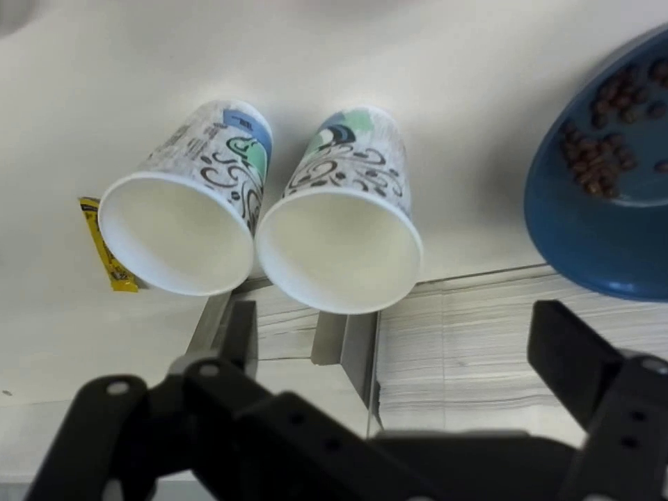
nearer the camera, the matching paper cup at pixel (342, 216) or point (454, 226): The matching paper cup at pixel (342, 216).
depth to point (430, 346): 39.5cm.
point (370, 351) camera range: 40.2cm.
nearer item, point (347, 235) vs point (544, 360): Point (544, 360).
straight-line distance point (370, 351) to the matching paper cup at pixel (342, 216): 16.1cm.
